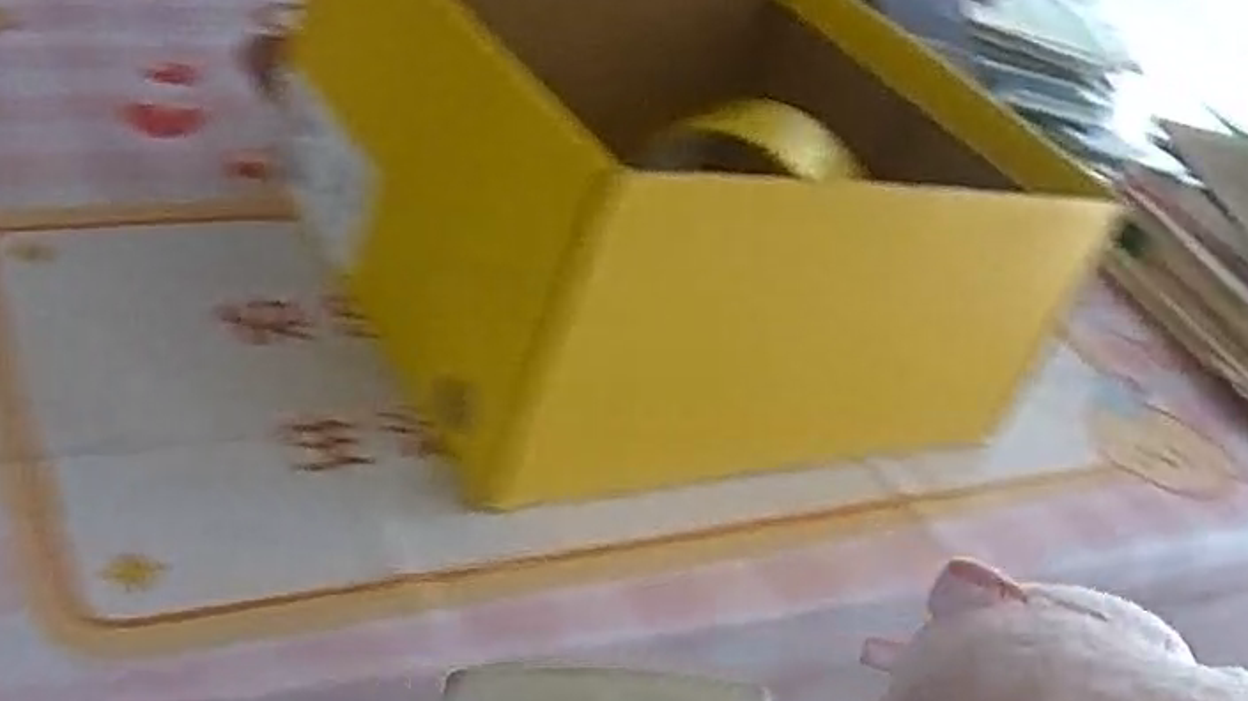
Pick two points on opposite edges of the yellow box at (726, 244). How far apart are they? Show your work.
Real size ≈ 30.0 cm
Opposite edges: (295, 185), (1077, 293)
Size in the image = sqrt((1077 - 295)^2 + (293 - 185)^2) = 789 px
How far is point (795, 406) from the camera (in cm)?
44.2
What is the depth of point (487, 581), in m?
0.38
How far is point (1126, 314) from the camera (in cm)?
70.8
